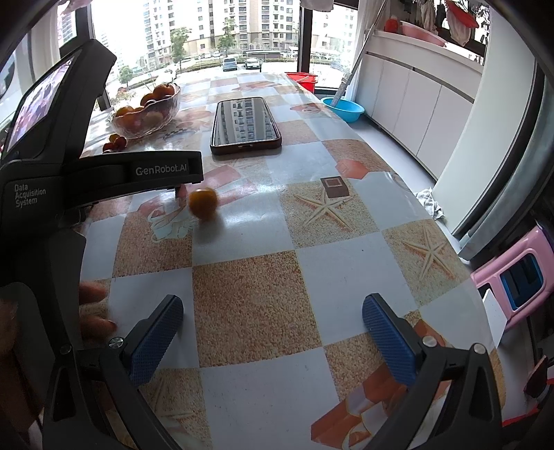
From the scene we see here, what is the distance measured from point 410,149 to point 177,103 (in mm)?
1459

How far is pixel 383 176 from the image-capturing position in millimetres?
179

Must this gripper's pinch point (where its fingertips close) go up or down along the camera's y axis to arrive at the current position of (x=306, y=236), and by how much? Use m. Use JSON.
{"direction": "up", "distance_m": 0.036}

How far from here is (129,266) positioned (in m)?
0.128

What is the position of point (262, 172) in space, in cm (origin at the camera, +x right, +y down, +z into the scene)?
(-0.8, -5.8, 18.5)

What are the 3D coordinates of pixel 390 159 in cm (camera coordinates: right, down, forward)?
(77.6, -50.1, 116.6)

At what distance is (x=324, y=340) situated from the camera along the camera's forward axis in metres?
0.101

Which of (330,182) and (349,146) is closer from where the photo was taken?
(330,182)

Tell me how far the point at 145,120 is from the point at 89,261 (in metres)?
0.208

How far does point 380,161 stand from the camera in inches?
7.66

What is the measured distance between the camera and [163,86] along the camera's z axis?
0.243m

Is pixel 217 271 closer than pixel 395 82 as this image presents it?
Yes

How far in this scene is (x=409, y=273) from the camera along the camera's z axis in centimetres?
12.0

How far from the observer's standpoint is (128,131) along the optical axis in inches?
8.90

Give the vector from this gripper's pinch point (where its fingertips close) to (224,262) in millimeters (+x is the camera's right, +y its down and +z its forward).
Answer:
(-31, -20, 2)

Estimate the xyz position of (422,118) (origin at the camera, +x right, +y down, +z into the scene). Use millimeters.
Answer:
(940, -735, 926)

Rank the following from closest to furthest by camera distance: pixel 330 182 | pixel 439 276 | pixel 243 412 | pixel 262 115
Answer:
pixel 243 412
pixel 439 276
pixel 330 182
pixel 262 115

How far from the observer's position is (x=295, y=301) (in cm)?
11.6

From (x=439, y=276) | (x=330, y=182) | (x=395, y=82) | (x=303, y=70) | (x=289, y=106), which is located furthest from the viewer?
(x=303, y=70)

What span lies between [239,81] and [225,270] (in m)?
0.478

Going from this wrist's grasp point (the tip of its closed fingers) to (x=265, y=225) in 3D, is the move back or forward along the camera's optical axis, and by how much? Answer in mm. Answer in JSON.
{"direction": "forward", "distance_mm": 20}

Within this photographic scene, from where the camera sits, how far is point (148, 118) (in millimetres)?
225

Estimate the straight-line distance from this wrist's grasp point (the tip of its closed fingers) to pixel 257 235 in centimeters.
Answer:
4.1

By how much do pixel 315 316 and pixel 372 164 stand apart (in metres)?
0.161

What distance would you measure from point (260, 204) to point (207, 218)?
0.041 meters

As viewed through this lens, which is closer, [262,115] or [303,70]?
[262,115]
